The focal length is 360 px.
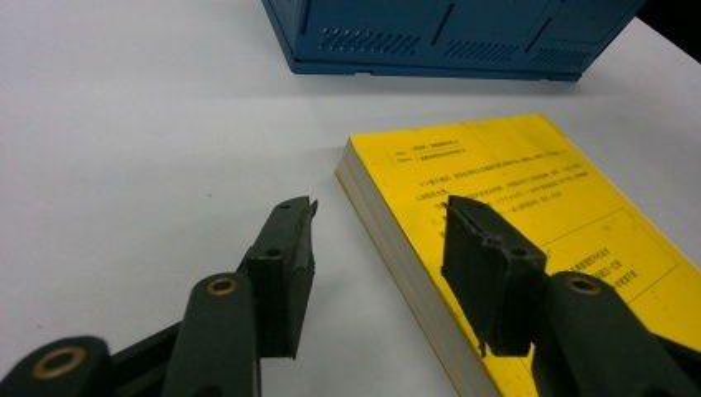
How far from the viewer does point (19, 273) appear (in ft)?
0.340

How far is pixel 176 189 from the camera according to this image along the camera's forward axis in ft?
0.441

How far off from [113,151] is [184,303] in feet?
0.226

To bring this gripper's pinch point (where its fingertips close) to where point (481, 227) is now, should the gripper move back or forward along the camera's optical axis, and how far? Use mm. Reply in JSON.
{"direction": "back", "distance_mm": 34}

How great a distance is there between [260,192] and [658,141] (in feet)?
1.026

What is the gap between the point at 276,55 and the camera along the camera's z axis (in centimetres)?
20.3

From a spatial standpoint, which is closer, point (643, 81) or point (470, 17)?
point (470, 17)

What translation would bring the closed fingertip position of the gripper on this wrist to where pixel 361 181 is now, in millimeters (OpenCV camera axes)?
(-6, -13, 31)

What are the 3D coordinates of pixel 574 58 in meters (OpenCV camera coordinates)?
(0.176, -0.108, 0.276)

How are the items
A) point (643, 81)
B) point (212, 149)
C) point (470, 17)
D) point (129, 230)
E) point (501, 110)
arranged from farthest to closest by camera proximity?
point (643, 81), point (501, 110), point (470, 17), point (212, 149), point (129, 230)

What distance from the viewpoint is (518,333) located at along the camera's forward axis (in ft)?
0.228

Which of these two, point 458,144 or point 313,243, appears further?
point 458,144

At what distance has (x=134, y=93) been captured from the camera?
0.157 metres

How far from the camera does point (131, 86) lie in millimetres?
158

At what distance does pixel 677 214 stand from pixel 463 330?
0.210 metres

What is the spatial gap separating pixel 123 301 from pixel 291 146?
0.295 ft

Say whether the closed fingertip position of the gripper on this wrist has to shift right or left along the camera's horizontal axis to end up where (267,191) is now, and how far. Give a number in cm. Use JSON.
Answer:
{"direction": "left", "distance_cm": 4.4}

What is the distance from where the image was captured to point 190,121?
156 millimetres

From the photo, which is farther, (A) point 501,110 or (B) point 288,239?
(A) point 501,110

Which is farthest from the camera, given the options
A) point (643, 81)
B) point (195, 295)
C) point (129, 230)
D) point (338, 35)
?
point (643, 81)

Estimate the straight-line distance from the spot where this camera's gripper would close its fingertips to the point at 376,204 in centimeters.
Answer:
2.6

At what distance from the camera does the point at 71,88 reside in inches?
5.85

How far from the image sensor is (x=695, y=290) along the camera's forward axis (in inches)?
6.03

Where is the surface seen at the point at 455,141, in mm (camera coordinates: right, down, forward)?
(50, -26, 166)

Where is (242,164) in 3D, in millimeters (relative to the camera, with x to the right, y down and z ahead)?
(-45, -14, 150)

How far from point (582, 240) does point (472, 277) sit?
0.335ft

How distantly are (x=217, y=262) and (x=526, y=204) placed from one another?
128 mm
